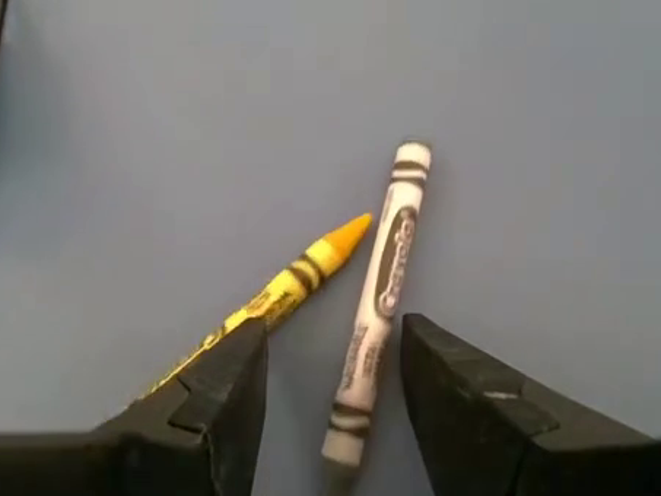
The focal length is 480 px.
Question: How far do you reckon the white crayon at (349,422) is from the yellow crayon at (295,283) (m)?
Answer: 0.033

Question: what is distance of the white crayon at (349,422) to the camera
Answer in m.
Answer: 0.100

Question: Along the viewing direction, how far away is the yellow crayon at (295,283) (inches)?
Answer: 4.4

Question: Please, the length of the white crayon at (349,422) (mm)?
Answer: 80

